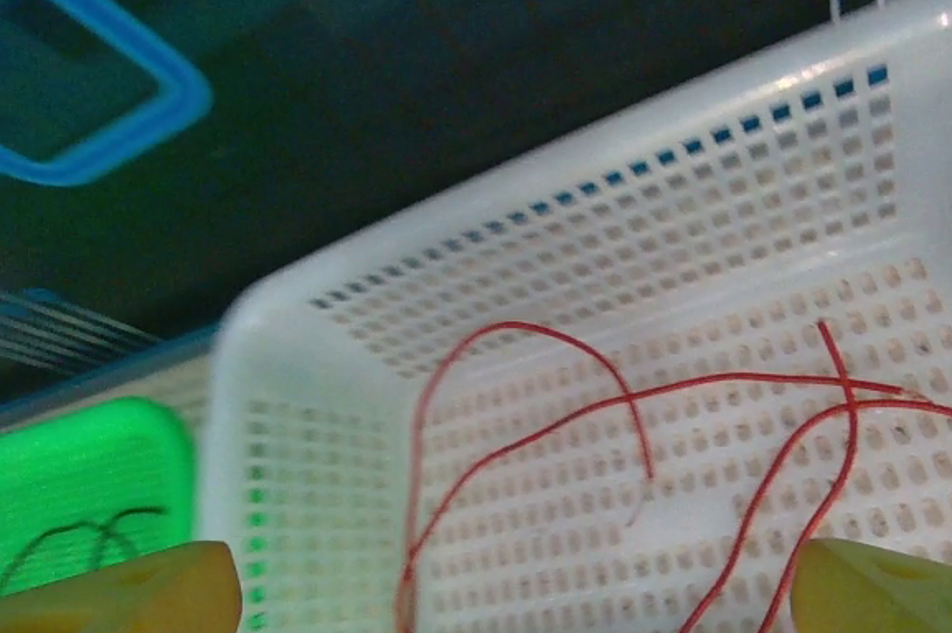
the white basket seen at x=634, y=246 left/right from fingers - right: 5.5 centimetres
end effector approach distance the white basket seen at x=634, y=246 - 20.2 centimetres
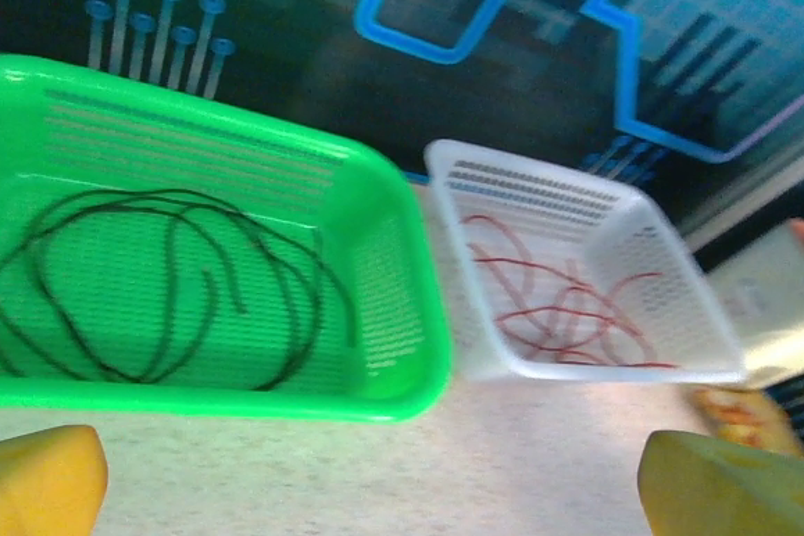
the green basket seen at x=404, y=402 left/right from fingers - right: 2.3 centimetres
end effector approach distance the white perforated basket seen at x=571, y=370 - 28.8 centimetres
